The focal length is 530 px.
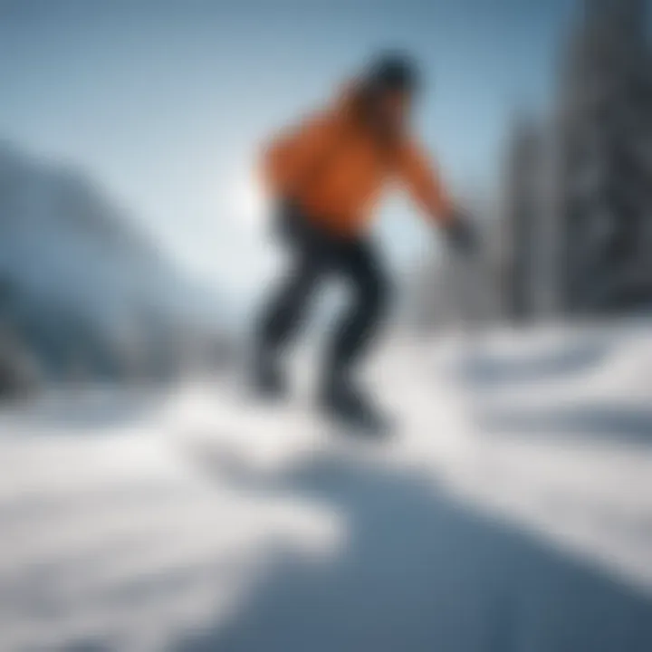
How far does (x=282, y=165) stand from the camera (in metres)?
2.67

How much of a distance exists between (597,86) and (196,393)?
664 inches

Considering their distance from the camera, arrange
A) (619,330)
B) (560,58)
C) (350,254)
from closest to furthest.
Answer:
(350,254) < (619,330) < (560,58)

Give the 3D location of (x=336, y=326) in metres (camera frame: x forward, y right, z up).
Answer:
(2.95, 0.06, 0.00)

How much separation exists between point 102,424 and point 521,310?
20.1 metres

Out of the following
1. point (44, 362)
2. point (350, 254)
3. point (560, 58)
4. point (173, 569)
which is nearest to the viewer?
point (173, 569)

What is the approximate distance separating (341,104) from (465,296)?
22.8 meters

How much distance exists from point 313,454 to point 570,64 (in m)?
19.0

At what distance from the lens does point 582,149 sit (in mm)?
15688

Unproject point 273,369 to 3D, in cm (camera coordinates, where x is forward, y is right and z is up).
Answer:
(310, -31, -26)

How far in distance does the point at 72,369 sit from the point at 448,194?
2340 inches

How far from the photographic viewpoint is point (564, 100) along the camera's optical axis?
16750 mm

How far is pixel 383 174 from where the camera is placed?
2773mm

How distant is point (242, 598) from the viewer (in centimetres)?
101

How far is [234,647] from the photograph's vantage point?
2.94 feet

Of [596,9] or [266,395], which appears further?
[596,9]

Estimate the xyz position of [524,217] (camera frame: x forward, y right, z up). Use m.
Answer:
(20.58, 7.76, 4.22)

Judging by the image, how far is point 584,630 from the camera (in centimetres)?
92

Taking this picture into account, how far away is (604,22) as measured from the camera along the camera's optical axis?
1623 centimetres

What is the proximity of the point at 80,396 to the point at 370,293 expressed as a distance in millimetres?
2570

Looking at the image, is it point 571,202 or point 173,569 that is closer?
point 173,569

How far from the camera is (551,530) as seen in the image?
1.26 meters

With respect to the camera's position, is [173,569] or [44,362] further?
[44,362]
